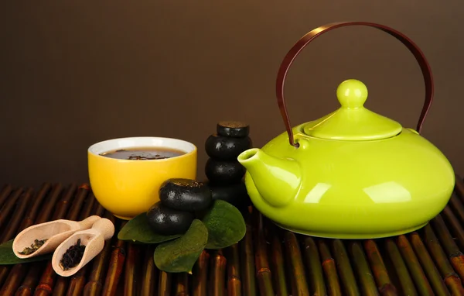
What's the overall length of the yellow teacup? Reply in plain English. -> 9.5 centimeters.
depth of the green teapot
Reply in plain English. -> The green teapot sits about 75.2 centimeters away.
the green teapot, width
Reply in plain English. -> About 17.5 centimeters across.
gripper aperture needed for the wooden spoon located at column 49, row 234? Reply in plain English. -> Around 2.3 centimeters across.
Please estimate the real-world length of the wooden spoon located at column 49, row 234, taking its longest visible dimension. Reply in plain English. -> 7.5 centimeters, roughly.
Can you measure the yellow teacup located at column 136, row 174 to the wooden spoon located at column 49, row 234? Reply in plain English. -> Close to 8.8 centimeters.
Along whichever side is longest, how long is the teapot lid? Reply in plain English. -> It comes to about 8.1 centimeters.
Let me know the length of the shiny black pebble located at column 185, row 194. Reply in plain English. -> 4.2 centimeters.
